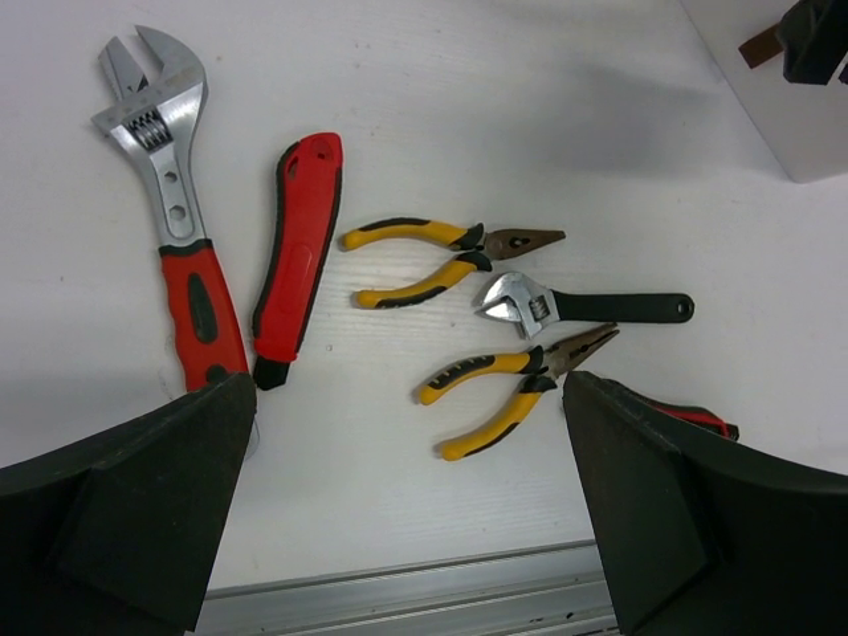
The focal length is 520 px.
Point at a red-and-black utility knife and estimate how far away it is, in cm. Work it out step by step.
Pixel: (310, 164)
Edges: (275, 386), (316, 134)
Size in the image = sqrt((316 - 275)**2 + (386 - 134)**2) = 255 px
Physical size ~ 15.4 cm
Depth = focal length * physical size / size in the image = 520 * 15.4 / 255 = 31.4 cm
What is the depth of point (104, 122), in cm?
27.9
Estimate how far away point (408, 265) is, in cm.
34.6
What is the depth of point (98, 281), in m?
0.290
